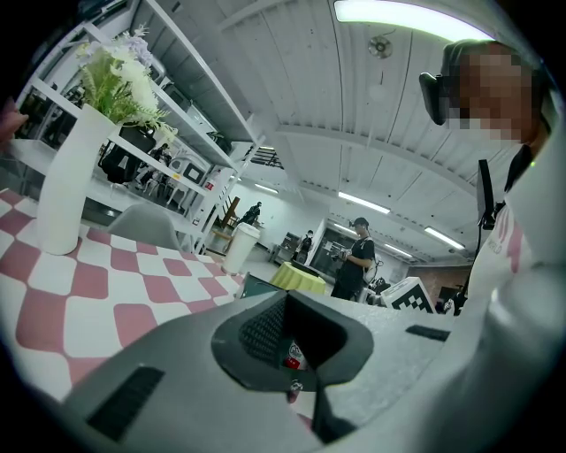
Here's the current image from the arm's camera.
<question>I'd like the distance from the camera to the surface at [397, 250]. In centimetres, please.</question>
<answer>approx. 397.1cm</answer>
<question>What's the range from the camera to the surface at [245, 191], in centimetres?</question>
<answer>approx. 548.3cm</answer>
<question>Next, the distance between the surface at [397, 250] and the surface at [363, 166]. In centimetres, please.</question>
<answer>approx. 369.8cm</answer>
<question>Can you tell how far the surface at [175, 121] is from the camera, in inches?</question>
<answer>approx. 32.3in</answer>
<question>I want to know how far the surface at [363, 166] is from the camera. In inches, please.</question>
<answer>approx. 91.6in</answer>
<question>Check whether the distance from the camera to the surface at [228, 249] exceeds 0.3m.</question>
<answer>yes</answer>
